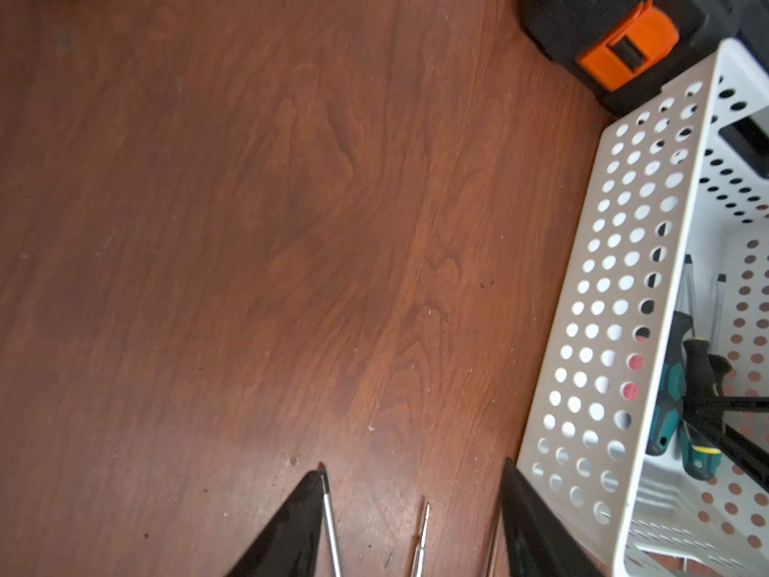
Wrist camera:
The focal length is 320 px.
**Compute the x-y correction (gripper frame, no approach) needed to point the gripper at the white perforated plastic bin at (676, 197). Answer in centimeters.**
15.2 centimeters to the right / 5.2 centimeters up

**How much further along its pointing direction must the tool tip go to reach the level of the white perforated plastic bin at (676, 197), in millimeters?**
125 millimeters

